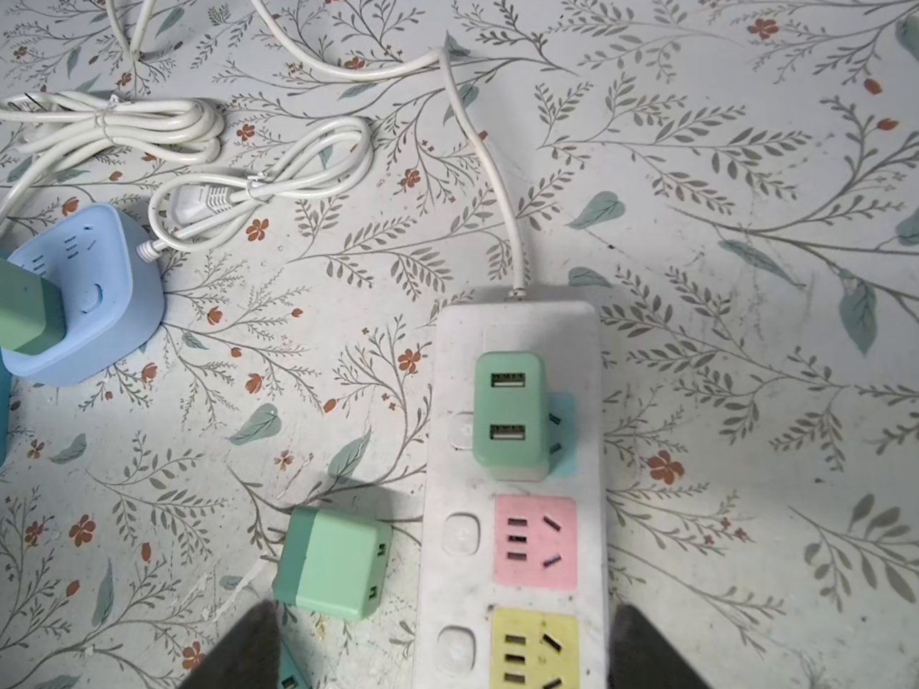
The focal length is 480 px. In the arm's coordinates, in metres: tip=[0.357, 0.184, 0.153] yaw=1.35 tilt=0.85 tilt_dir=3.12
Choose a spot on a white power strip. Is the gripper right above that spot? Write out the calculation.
White power strip: at (499, 660)
Spot straight below the gripper: (498, 588)
Error right in the picture ≈ -0.001 m
Error up in the picture ≈ -0.025 m
Picture right, in the arm's axes = (cos(yaw), sin(yaw)) = (cos(1.35), sin(1.35)) = (0.219, 0.976)
Picture up, in the arm's axes = (-sin(yaw), cos(yaw)) = (-0.976, 0.219)
Move = error right · picture right + error up · picture up = -0.001 · (0.219, 0.976) + (-0.025) · (-0.976, 0.219) = (0.024, -0.006) m
Goal = tip + move = (0.357, 0.184) + (0.024, -0.006) = (0.381, 0.178) m
Length of the move = √(0.024² + (-0.006)²) = 0.025 m
Lined up (within 0.02 m)? 0.025 ≥ 0.02, so no
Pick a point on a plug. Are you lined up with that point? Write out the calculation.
Plug: at (508, 372)
Spot straight below the gripper: (498, 588)
Error right in the picture ≈ 0.012 m
Error up in the picture ≈ 0.070 m
Picture right, in the arm's axes = (cos(yaw), sin(yaw)) = (cos(1.35), sin(1.35)) = (0.219, 0.976)
Picture up, in the arm's axes = (-sin(yaw), cos(yaw)) = (-0.976, 0.219)
Move = error right · picture right + error up · picture up = 0.012 · (0.219, 0.976) + 0.070 · (-0.976, 0.219) = (-0.066, 0.027) m
Goal = tip + move = (0.357, 0.184) + (-0.066, 0.027) = (0.291, 0.211) m
Length of the move = √((-0.066)² + 0.027²) = 0.071 m
Lined up (within 0.02 m)? 0.071 ≥ 0.02, so no
